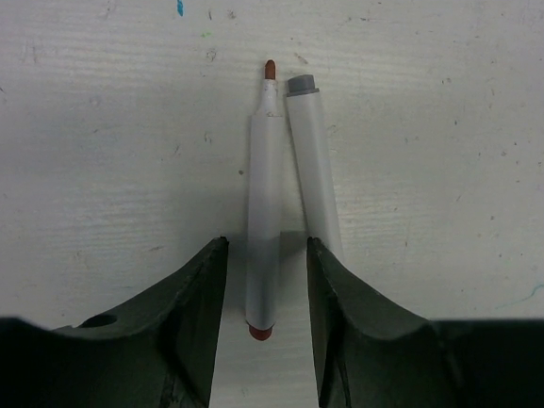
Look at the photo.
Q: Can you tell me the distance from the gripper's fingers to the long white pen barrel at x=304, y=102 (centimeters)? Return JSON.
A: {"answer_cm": 6}
